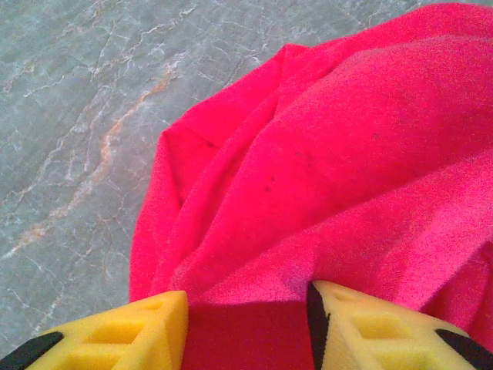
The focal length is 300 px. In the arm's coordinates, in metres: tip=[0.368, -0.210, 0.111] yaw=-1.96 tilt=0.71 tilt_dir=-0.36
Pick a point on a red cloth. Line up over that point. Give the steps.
Red cloth: pixel (337, 167)
Spot straight below the gripper: (248, 293)
Offset right in the picture ~ 0.037 m
Offset up in the picture ~ 0.047 m
Picture right, in the arm's axes = (cos(yaw), sin(yaw)) = (cos(-1.96), sin(-1.96)) = (-0.379, -0.925)
Picture up, in the arm's axes = (-sin(yaw), cos(yaw)) = (0.925, -0.379)
Move = offset right * picture right + offset up * picture up = 0.037 * (-0.379, -0.925) + 0.047 * (0.925, -0.379) = (0.029, -0.052) m
Goal = tip + move = (0.368, -0.210) + (0.029, -0.052) = (0.397, -0.262) m
Distance to move = sqrt(0.029**2 + (-0.052)**2) = 0.060 m
Lined up already (within 0.02 m)? 0.060 >= 0.02, so no
